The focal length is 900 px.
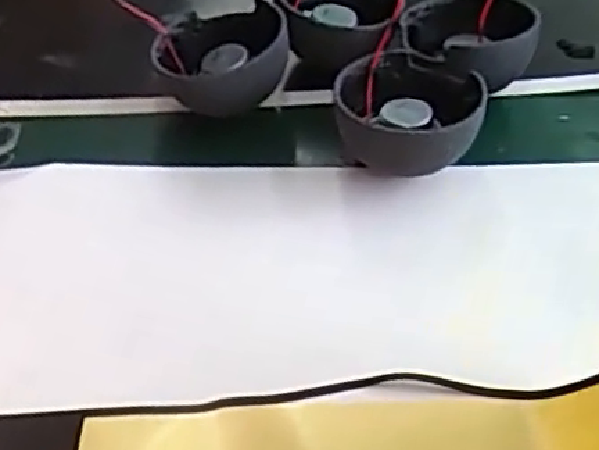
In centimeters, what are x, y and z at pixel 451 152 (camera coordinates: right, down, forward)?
(6.2, -3.0, 36.4)

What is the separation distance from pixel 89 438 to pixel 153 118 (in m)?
0.17

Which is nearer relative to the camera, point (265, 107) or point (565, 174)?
point (565, 174)

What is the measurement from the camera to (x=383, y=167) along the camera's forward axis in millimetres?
375

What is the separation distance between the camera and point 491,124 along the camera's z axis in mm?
416

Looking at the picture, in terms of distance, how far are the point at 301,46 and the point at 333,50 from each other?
18 millimetres

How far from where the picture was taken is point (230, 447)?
287 millimetres

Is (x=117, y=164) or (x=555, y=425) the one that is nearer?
(x=555, y=425)

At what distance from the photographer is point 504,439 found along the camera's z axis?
0.934 feet

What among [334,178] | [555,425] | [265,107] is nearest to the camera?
[555,425]

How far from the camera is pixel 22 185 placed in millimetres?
380

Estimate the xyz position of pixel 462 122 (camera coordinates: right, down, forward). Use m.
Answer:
(0.063, -0.040, 0.347)

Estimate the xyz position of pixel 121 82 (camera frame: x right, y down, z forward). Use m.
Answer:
(-0.085, -0.067, 0.426)

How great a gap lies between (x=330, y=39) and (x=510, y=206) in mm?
114

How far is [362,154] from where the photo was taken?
1.212 ft

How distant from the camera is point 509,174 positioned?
38.3 cm

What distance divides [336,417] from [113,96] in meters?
0.20

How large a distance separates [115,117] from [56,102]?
2.9cm

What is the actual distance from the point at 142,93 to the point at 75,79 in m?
0.04

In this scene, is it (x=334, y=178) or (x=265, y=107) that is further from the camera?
(x=265, y=107)

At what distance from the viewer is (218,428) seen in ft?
0.96

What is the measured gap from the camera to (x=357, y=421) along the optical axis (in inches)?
11.59

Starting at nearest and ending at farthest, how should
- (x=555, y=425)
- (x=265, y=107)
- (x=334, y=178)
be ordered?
(x=555, y=425) → (x=334, y=178) → (x=265, y=107)
